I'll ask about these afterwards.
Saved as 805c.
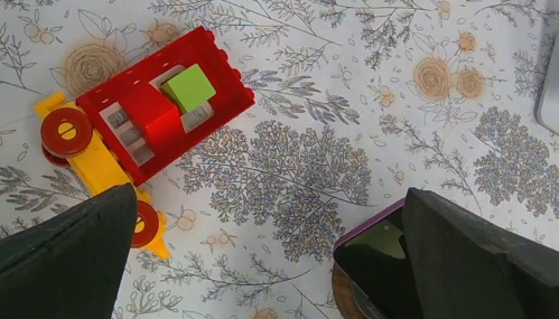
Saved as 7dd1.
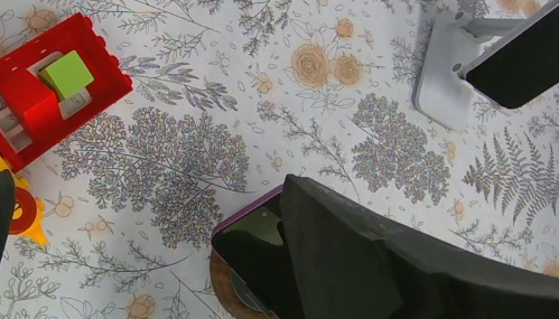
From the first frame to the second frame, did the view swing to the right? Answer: yes
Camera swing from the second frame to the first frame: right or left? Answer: left
